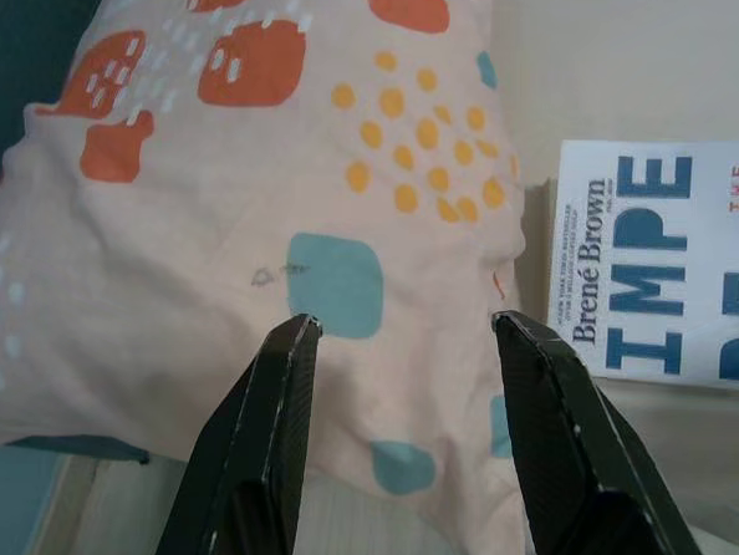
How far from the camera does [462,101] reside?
0.297m

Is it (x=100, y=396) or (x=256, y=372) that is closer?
(x=256, y=372)

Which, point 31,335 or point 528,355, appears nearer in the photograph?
point 528,355

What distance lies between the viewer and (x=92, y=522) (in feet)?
2.515

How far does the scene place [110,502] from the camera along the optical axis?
2.549 feet

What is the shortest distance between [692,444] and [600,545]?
0.305 meters

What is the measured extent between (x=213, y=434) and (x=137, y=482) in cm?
83.2

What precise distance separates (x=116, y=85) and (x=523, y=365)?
0.317 m

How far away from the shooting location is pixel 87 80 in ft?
1.090

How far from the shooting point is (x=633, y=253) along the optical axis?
0.309m

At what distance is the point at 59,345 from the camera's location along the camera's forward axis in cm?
27.2

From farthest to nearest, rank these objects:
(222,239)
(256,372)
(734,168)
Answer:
1. (734,168)
2. (222,239)
3. (256,372)

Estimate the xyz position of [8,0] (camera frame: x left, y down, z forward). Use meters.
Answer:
(0.315, -0.241, 0.451)

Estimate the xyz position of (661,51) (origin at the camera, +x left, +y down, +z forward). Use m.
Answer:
(-0.239, -0.185, 0.414)

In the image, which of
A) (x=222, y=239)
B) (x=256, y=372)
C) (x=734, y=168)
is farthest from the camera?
(x=734, y=168)

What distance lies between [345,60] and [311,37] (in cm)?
2.8

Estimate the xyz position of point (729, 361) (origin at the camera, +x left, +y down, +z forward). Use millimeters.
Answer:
(-210, 49, 295)

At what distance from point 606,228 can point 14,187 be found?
360 mm

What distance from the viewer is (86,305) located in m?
0.264

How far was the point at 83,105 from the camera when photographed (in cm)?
31.5

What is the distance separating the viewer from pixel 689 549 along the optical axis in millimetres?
62

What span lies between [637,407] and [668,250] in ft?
0.317

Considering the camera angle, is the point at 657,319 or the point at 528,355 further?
the point at 657,319
